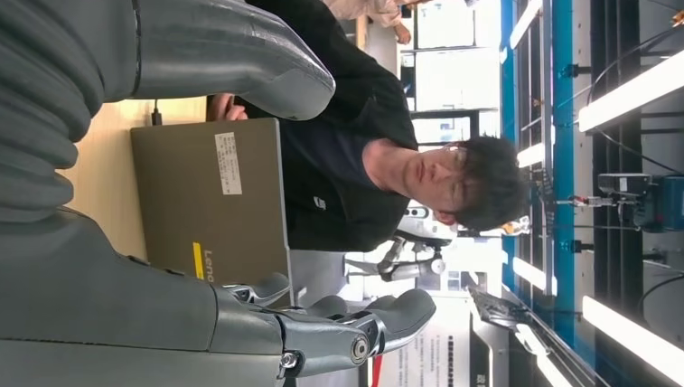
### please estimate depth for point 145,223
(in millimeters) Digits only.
586

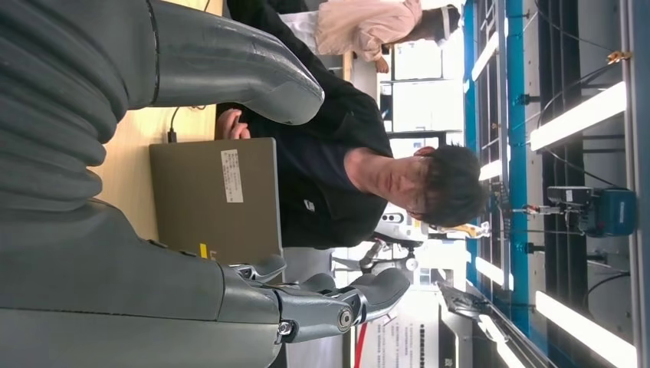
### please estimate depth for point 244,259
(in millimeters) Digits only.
527

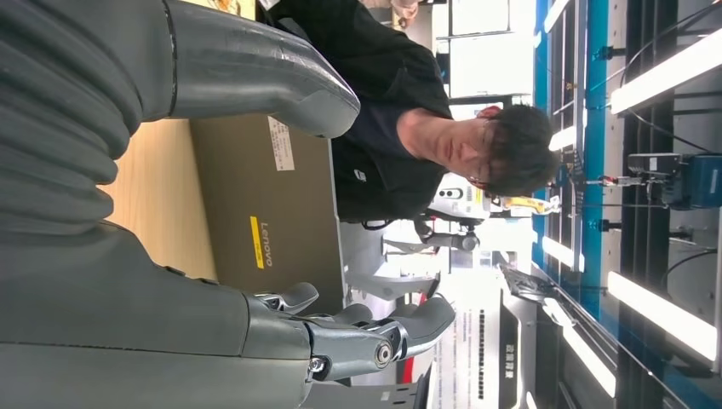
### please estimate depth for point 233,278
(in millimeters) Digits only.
650

